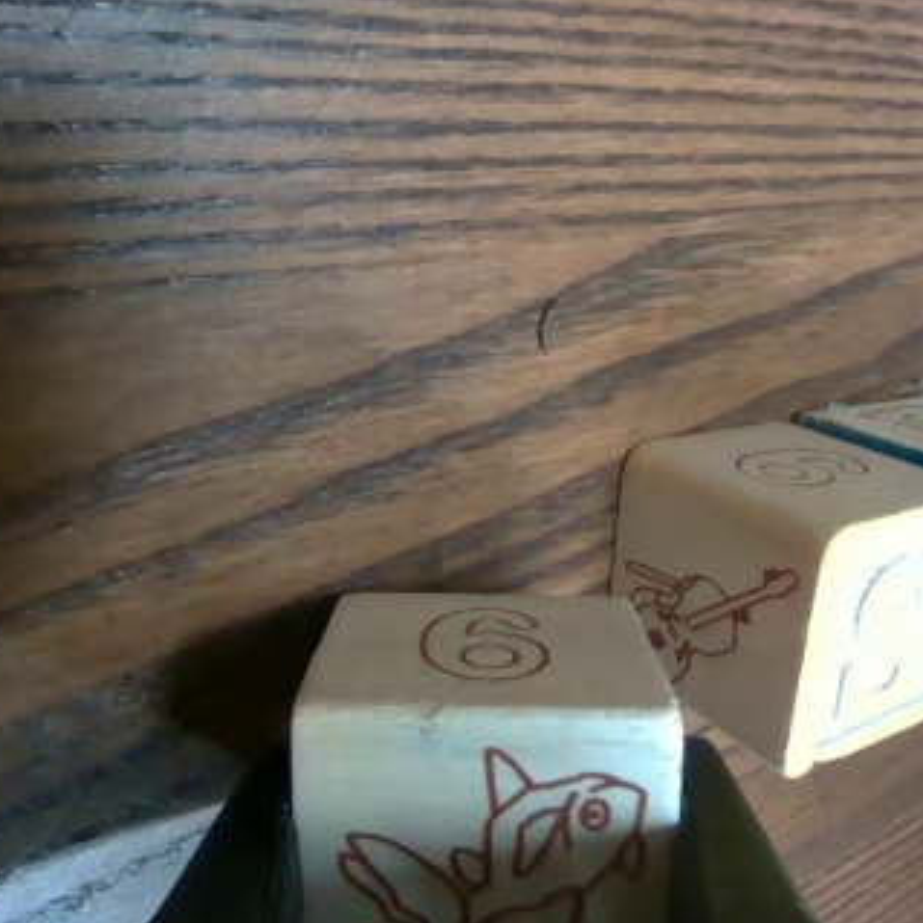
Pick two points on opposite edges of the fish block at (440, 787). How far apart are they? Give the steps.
Actual size ≈ 3.1 cm
Edges: (293, 787), (678, 787)
Size in pixels = 678 − 293 = 385 px
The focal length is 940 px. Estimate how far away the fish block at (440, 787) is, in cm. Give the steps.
Depth = focal length × actual size / size in pixels = 940 × 3.1 / 385 = 7.6 cm
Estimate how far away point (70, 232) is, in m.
0.076
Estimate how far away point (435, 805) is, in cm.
7.6
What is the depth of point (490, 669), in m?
0.082
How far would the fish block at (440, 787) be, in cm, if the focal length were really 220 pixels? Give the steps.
Depth = focal length × actual size / size in pixels = 220 × 3.1 / 385 = 1.8 cm
